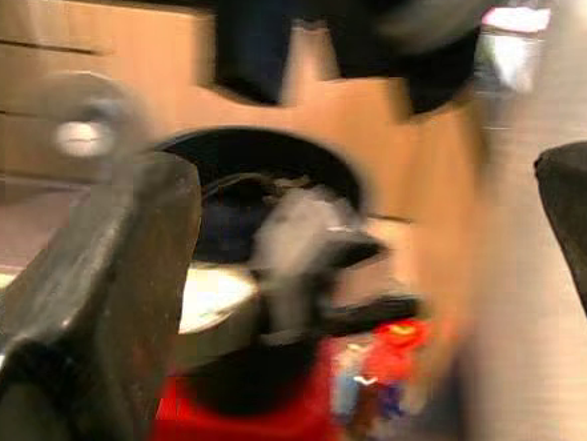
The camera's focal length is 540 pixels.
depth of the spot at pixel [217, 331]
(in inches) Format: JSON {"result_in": 13.4}
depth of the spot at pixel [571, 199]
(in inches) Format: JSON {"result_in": 3.4}
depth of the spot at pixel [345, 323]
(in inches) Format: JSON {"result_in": 14.0}
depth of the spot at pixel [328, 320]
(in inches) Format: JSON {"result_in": 14.0}
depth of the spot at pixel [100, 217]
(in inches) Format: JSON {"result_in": 2.8}
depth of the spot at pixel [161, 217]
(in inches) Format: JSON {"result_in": 3.1}
